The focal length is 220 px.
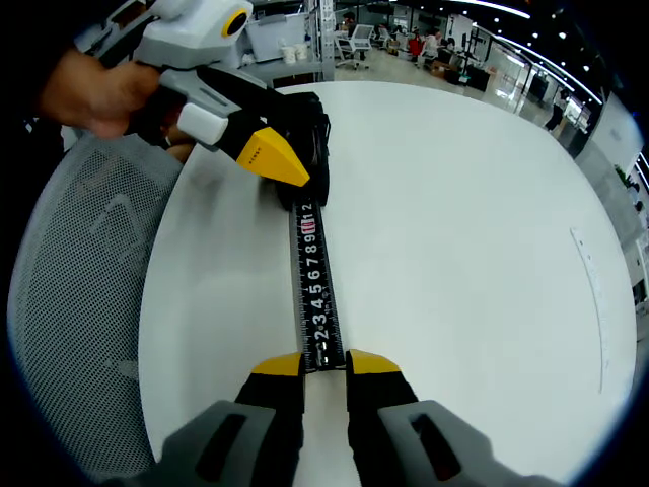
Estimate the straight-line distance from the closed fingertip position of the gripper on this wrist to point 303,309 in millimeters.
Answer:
32

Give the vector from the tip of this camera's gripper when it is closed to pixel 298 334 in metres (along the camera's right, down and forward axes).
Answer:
(-0.024, -0.005, 0.012)

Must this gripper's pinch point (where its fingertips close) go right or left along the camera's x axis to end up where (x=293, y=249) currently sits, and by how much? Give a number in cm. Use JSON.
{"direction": "left", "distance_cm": 3.0}

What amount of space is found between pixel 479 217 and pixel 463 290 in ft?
0.293

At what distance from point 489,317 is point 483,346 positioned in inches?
1.01

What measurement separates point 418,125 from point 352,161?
155 mm

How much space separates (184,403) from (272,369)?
0.110 meters

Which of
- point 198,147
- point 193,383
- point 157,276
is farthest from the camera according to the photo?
point 198,147

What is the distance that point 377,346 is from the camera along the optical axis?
0.132 meters

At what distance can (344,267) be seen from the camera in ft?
0.526

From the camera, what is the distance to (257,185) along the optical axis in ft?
0.677

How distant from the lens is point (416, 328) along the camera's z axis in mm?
136

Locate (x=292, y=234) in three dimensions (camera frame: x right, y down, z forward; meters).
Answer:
(-0.028, -0.013, 0.163)

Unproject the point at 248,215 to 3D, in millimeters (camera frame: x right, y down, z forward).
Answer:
(-74, -33, 187)

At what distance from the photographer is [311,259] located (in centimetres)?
14.6

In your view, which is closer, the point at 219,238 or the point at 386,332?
the point at 386,332

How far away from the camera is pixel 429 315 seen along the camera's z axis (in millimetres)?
140

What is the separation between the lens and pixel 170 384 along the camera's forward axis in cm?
11.3

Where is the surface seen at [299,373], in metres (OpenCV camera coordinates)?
(-0.013, 0.055, 0.084)

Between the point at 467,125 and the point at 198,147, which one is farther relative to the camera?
the point at 467,125

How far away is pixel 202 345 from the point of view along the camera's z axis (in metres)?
0.131

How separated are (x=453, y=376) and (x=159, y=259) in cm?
27.9

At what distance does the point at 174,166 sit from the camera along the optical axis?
23.8 centimetres

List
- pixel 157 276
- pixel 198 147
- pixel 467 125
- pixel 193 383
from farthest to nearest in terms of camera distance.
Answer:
pixel 467 125
pixel 198 147
pixel 157 276
pixel 193 383

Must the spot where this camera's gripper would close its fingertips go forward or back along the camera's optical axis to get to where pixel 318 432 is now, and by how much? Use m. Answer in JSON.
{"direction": "back", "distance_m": 0.022}

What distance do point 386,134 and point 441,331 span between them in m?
0.244

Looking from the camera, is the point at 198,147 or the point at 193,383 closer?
the point at 193,383
